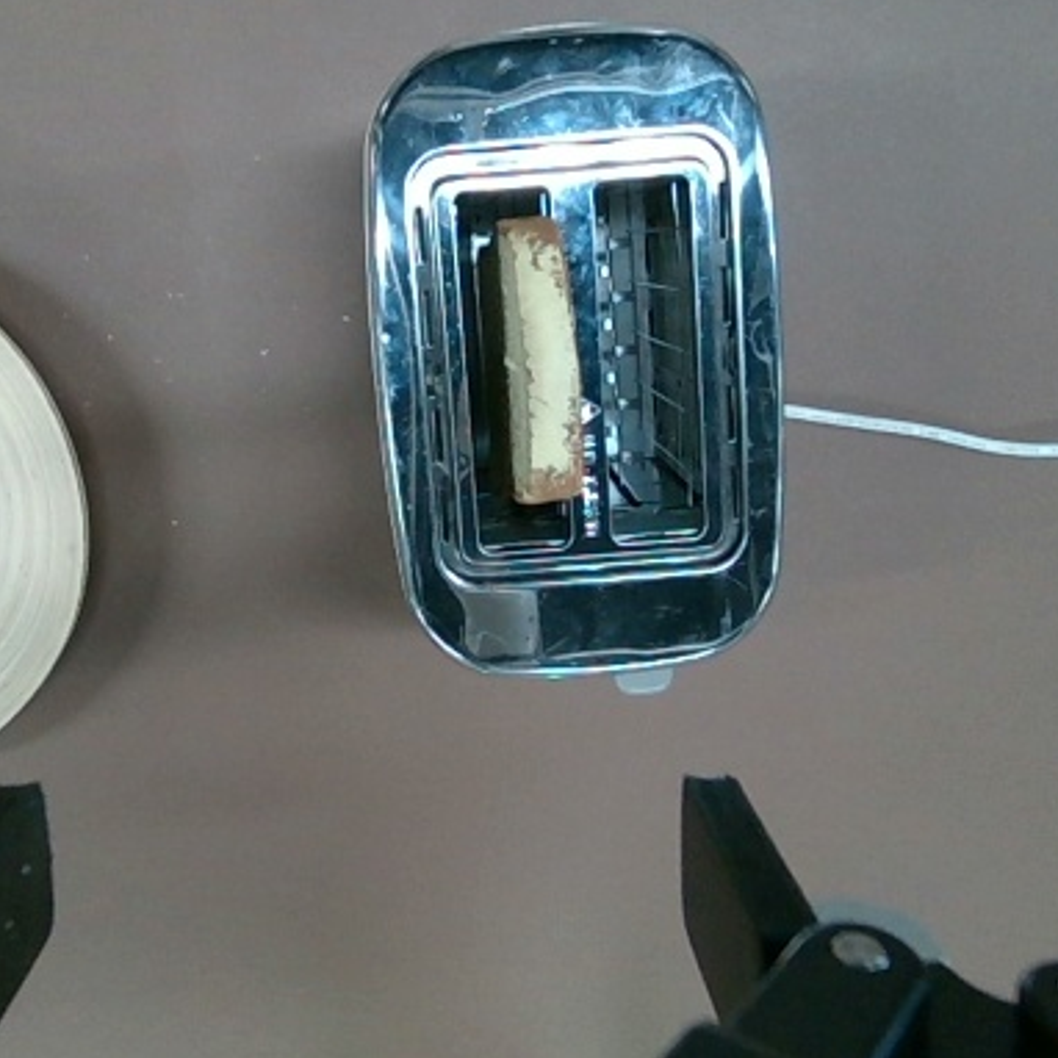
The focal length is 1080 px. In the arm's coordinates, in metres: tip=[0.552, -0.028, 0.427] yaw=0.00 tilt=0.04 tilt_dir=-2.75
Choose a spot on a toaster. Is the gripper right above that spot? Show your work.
Toaster: pixel (416, 408)
Going straight down, the gripper lands at: (429, 476)
Offset right in the picture ≈ -0.005 m
Offset up in the picture ≈ 0.026 m
Picture right, in the arm's axes = (cos(yaw), sin(yaw)) = (cos(0.00), sin(0.00)) = (1.000, 0.000)
Picture up, in the arm's axes = (-sin(yaw), cos(yaw)) = (0.000, 1.000)
Move = offset right × picture right + offset up × picture up = -0.005 × (1.000, 0.000) + 0.026 × (0.000, 1.000) = (-0.005, 0.026) m
New position = tip + move = (0.552, -0.028) + (-0.005, 0.026) = (0.547, -0.002) m
Distance to move = √((-0.005)² + 0.026²) = 0.026 m
Lined up (within 0.02 m)? 0.026 ≥ 0.02, so no
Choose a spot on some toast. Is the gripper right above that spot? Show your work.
Toast: pixel (538, 361)
Going straight down, the gripper lands at: (429, 476)
Offset right in the picture ≈ 0.040 m
Offset up in the picture ≈ 0.047 m
Picture right, in the arm's axes = (cos(yaw), sin(yaw)) = (cos(0.00), sin(0.00)) = (1.000, 0.000)
Picture up, in the arm's axes = (-sin(yaw), cos(yaw)) = (0.000, 1.000)
Move = offset right × picture right + offset up × picture up = 0.040 × (1.000, 0.000) + 0.047 × (0.000, 1.000) = (0.040, 0.047) m
New position = tip + move = (0.552, -0.028) + (0.040, 0.047) = (0.592, 0.019) m
Distance to move = √(0.040² + 0.047²) = 0.062 m
Lined up (within 0.02 m)? 0.062 ≥ 0.02, so no
